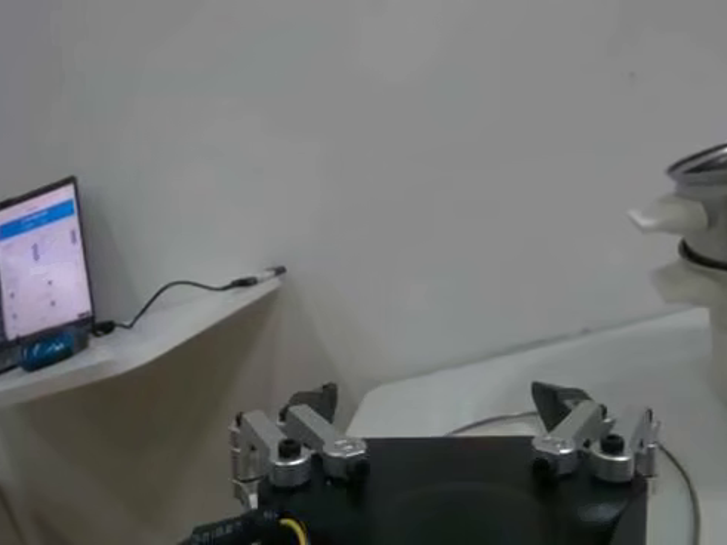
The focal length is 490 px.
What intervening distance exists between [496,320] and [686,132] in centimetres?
35.2

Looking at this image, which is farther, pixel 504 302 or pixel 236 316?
pixel 236 316

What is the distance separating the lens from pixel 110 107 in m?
0.794

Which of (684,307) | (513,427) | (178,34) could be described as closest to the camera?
(513,427)

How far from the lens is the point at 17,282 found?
2.737 feet

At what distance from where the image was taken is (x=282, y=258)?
770 millimetres

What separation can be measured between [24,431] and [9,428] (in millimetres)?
33

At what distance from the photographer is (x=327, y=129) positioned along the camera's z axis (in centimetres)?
70.9

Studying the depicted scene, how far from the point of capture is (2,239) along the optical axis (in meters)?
0.851

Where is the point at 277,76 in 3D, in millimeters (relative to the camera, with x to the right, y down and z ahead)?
(-121, -281, 713)

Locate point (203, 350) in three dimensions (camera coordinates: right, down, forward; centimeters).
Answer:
(-26.5, 13.0, 83.9)

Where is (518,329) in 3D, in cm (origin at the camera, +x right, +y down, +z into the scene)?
(22.9, 8.4, 69.7)

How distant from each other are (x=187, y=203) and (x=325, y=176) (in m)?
0.233

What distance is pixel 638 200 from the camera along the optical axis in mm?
617

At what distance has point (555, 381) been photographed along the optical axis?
55.9cm

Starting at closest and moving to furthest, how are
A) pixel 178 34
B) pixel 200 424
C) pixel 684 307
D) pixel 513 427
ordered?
pixel 513 427 < pixel 684 307 < pixel 178 34 < pixel 200 424

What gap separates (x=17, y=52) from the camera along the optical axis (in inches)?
32.05

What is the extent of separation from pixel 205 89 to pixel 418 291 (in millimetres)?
435

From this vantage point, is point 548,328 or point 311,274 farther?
point 311,274

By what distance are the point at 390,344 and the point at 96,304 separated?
51.6cm

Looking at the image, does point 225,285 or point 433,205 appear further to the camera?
point 225,285

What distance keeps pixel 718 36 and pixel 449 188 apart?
379mm

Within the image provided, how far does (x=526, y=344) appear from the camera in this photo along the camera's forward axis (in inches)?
27.77
